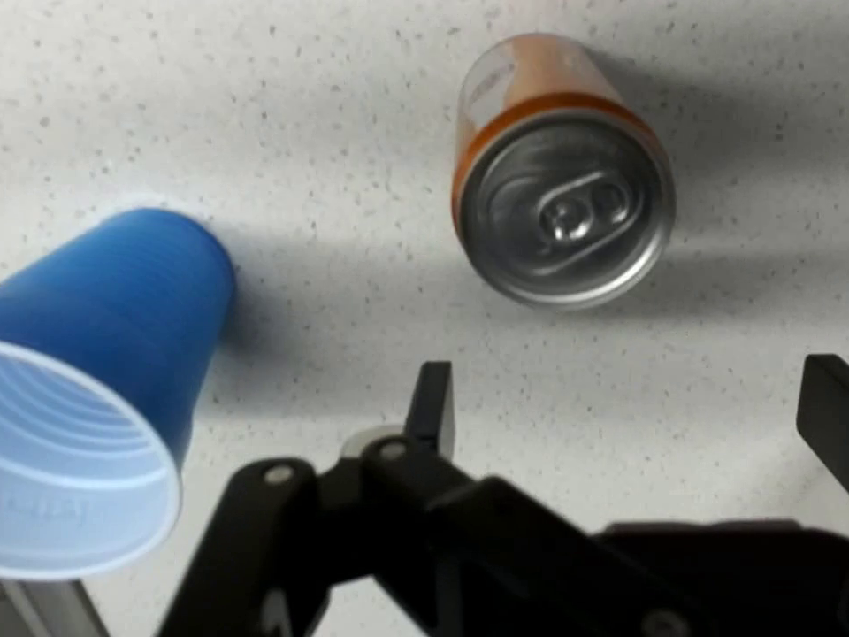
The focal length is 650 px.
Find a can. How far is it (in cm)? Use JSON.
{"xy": [564, 200], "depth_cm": 15.7}
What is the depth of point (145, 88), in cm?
23.7
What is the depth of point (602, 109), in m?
0.150
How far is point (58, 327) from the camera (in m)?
0.170
